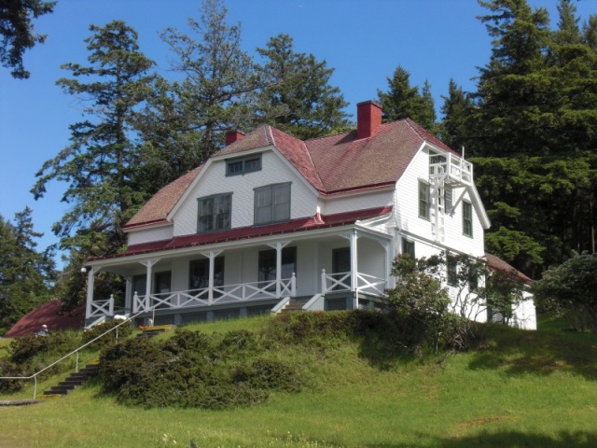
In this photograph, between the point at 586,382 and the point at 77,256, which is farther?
the point at 77,256

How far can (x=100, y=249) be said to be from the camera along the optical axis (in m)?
42.8

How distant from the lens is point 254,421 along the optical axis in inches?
774

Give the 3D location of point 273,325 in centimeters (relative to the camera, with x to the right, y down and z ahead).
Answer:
(-73, 299, 2594)

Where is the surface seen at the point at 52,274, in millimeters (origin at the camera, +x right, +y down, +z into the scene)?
(-18646, 3857, 66562)

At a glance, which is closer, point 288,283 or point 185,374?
point 185,374

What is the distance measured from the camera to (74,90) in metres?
45.9

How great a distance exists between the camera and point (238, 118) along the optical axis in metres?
48.0

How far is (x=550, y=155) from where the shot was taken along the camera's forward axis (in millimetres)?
43625

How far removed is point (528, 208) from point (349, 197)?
50.6ft

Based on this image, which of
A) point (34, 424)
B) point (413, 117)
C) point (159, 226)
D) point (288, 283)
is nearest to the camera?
point (34, 424)

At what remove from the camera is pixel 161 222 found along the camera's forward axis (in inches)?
1447

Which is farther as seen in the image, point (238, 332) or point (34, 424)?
point (238, 332)

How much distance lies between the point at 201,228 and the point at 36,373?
35.1 ft

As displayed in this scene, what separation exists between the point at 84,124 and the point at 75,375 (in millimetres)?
22719

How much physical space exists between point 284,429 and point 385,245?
12385 mm

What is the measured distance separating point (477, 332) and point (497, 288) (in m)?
1.69

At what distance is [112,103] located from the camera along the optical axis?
4597 centimetres

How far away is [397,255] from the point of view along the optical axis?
27.1m

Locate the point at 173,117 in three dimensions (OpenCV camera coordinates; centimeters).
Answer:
(-686, -588, 4834)

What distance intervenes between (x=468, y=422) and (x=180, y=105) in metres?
33.5

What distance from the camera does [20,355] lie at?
28719mm

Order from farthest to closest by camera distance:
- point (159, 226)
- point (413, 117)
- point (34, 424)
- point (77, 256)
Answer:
point (413, 117) → point (77, 256) → point (159, 226) → point (34, 424)
